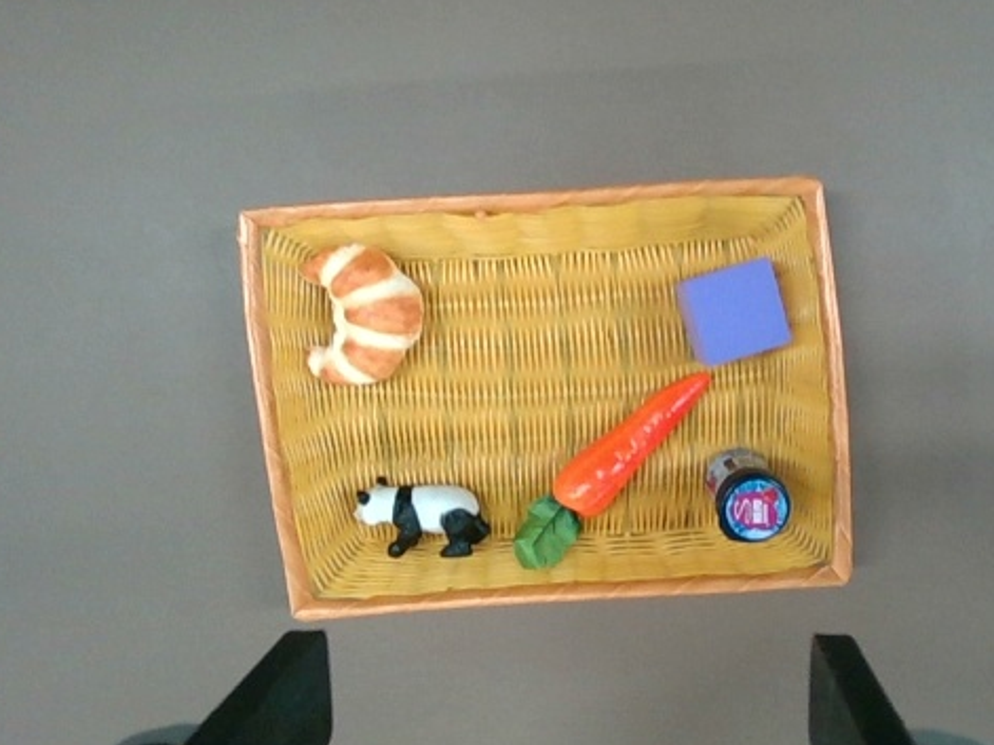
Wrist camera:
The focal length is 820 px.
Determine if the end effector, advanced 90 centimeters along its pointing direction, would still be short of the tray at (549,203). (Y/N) N
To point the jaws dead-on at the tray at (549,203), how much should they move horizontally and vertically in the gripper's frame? Left 3.8 centimeters; up 14.3 centimeters
